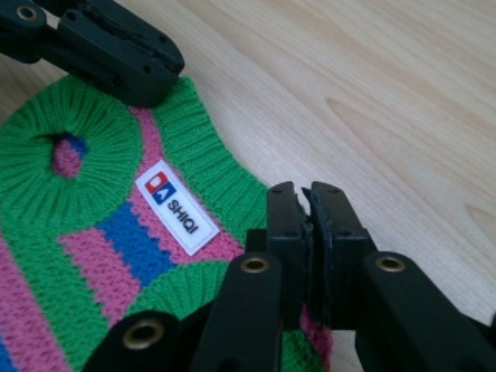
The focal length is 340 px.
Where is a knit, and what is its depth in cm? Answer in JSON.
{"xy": [64, 251], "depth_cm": 10.7}
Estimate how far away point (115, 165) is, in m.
0.132
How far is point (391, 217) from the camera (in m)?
0.133
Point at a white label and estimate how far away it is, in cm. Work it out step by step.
Pixel: (188, 222)
Endpoints: (161, 219), (192, 195)
Size in pixels = √((192 - 161)² + (219 - 195)²) = 39 px
Actual size ≈ 1.3 cm
Depth = focal length × actual size / size in pixels = 340 × 1.3 / 39 = 11.3 cm
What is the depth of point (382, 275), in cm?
6.5
